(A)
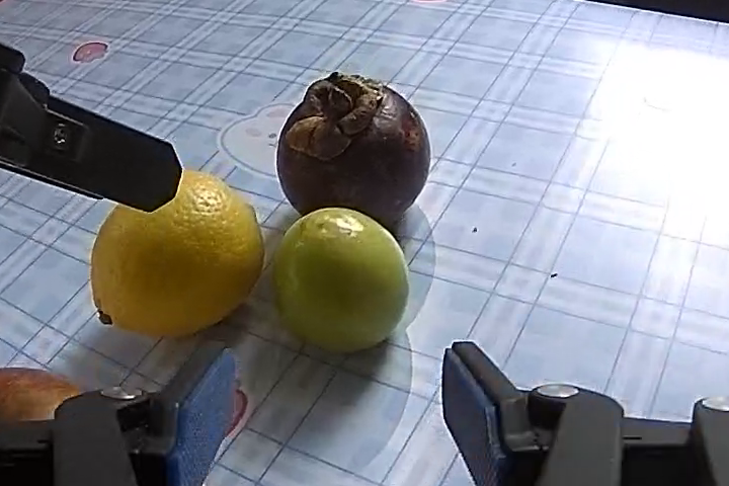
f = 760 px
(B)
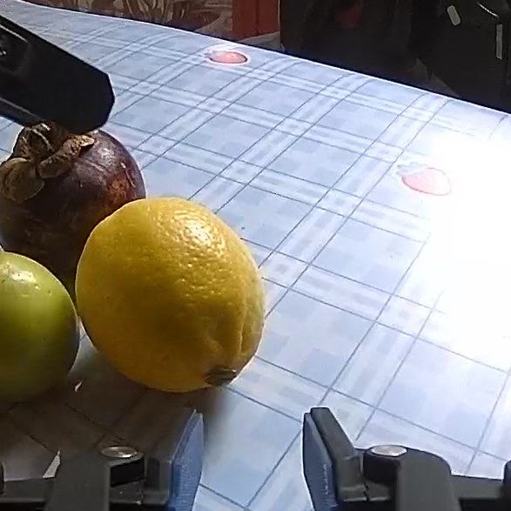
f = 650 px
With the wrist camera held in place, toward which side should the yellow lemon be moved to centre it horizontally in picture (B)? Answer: right
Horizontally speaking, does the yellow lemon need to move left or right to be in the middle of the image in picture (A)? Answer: right
